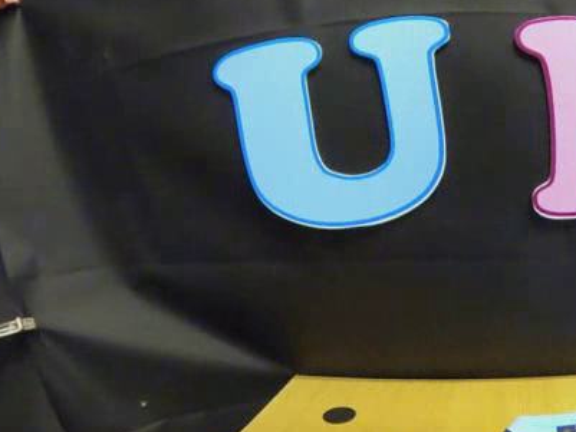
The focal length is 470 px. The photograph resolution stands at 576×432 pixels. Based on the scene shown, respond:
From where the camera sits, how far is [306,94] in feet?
2.076

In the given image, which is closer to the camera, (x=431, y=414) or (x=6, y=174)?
(x=431, y=414)

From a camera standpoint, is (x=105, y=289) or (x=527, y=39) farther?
(x=105, y=289)

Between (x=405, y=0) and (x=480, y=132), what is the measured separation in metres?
0.241

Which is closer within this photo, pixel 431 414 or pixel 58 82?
pixel 431 414

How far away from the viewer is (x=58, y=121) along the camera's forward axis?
30.41 inches

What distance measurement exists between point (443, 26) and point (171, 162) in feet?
1.528

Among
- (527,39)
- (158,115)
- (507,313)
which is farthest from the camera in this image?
(158,115)

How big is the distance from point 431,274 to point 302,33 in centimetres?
44.3

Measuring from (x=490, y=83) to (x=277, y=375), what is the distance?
66.0cm

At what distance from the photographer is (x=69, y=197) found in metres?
0.773

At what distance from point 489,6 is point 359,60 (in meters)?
0.205

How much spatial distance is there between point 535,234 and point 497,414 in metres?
0.304

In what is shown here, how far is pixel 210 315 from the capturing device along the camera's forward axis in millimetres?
776

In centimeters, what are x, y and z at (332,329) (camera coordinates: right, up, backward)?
(7.0, -21.0, -72.8)

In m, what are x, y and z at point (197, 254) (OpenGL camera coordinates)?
(-0.150, -0.070, -0.746)

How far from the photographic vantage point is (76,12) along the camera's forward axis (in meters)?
0.747

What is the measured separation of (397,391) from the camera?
690mm

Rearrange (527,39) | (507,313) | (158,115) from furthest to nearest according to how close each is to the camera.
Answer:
(158,115), (507,313), (527,39)

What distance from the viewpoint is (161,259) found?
2.508 ft

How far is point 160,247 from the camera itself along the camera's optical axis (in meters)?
0.760

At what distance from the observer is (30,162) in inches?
29.38

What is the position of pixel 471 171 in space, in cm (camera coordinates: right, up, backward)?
(24.4, 7.2, -58.1)
